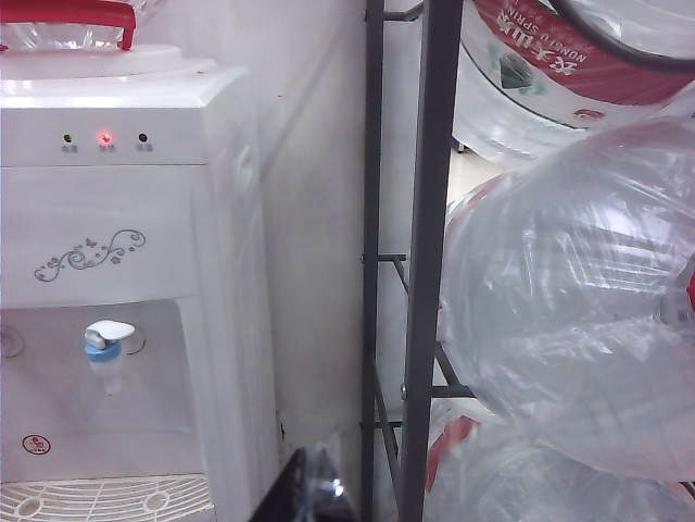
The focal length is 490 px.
The lateral shift required before the jaws line up with the vertical switch at (112, 330) is 177 millimetres left.
The approach-axis offset between the TCP and the vertical switch at (112, 330) is 224 millimetres.
